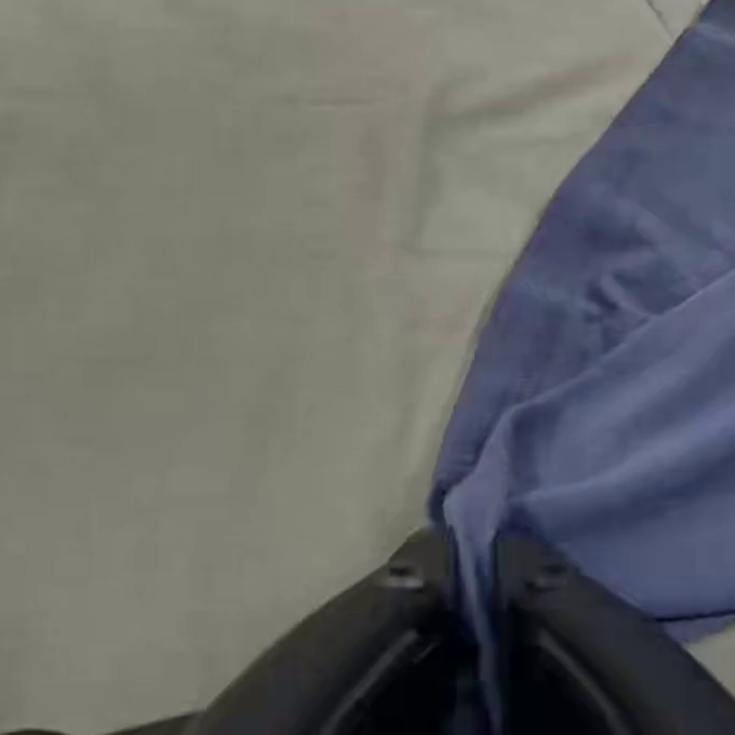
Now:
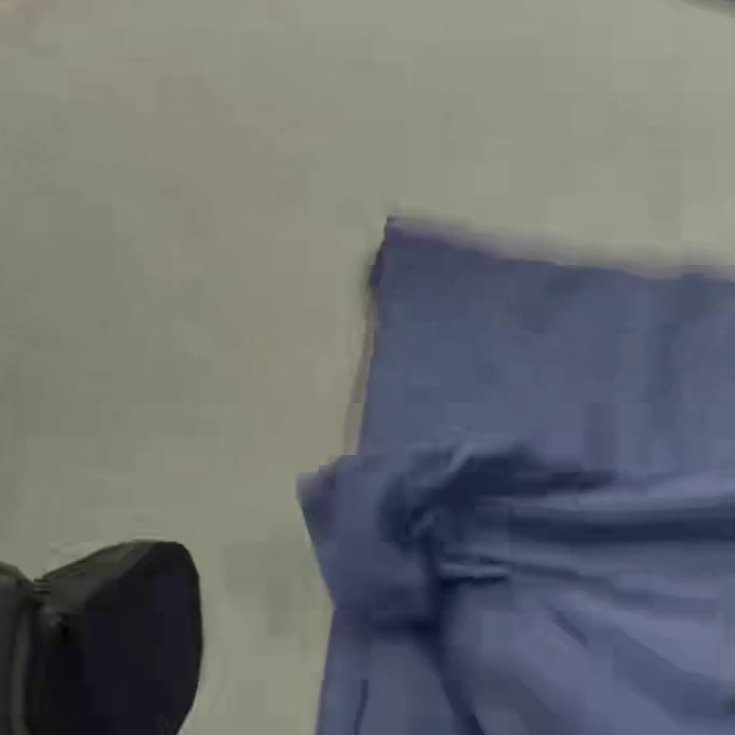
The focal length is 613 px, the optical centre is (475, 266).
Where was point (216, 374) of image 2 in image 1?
[183, 137]
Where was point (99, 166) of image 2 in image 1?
out of view
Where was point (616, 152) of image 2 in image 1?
out of view
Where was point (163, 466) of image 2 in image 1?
[127, 227]
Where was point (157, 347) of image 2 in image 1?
[115, 122]
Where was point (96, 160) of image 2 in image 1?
out of view
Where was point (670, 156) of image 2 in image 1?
out of view
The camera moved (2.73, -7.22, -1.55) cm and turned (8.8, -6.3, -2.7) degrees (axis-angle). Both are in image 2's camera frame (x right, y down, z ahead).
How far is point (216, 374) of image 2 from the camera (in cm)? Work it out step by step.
Same point in image 1: (183, 137)
Lens distortion: too large to triangulate
Depth ~ 26.9 cm
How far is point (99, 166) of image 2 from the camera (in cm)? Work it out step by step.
Same point in image 1: out of view, so can't triangulate
Depth ~ 38.2 cm
